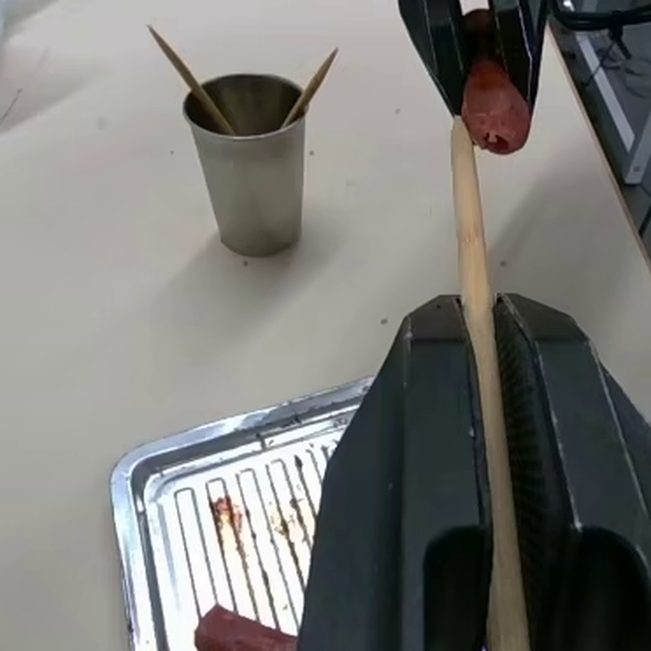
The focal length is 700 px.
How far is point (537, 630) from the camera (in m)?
0.07
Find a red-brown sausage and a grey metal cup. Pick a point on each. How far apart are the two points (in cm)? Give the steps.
Red-brown sausage: at (237, 643), depth ~ 22.8 cm
Grey metal cup: at (257, 165), depth ~ 34.3 cm
Offset in the image plane ~ 17.7 cm
Depth offset = 34.3 - 22.8 = 11.5 cm
Distance = sqrt(offset in the image plane**2 + depth offset**2) = sqrt(17.7**2 + 11.5**2) = 21.1 cm
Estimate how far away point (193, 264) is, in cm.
37.6
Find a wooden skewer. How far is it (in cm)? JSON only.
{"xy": [509, 646], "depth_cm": 6.7}
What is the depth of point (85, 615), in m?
0.24
